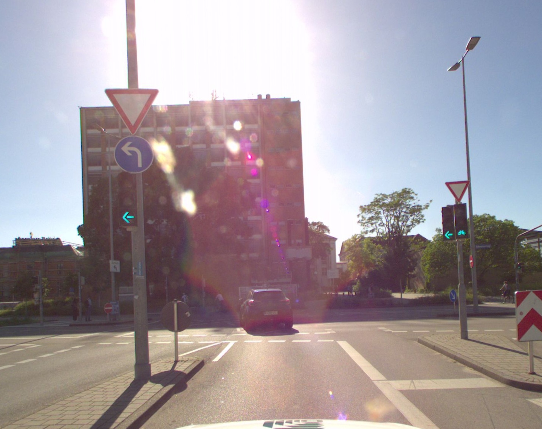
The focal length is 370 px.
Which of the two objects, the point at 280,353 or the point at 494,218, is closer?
the point at 280,353

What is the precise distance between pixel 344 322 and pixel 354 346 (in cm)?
640

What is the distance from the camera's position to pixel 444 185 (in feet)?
28.9

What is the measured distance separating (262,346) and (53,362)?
485 centimetres

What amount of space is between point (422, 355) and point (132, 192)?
6.16 metres

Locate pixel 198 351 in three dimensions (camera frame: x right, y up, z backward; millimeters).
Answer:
(-1771, -3275, -8593)

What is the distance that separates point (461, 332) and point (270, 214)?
6336cm

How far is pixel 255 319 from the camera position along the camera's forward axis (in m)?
12.5

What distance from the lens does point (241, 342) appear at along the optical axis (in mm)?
9950

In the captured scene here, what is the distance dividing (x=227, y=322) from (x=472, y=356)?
46.3 ft

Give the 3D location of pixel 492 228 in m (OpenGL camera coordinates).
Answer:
(21.24, -1.29, -34.37)

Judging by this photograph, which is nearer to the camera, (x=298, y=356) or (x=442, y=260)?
(x=298, y=356)

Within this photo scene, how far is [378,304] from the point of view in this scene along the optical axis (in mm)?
30077

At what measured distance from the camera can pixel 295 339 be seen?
9901 mm

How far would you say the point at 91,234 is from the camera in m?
44.6

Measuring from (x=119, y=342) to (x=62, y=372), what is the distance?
172 inches

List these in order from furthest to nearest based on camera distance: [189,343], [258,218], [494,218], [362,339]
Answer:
[258,218]
[494,218]
[189,343]
[362,339]

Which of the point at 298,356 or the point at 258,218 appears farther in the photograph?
the point at 258,218

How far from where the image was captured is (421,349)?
7.69 metres

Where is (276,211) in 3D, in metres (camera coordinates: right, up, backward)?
(1.27, 0.43, -72.97)

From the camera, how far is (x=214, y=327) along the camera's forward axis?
49.6 ft

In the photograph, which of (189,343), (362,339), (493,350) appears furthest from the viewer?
(189,343)

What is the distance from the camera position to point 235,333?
12.6 m
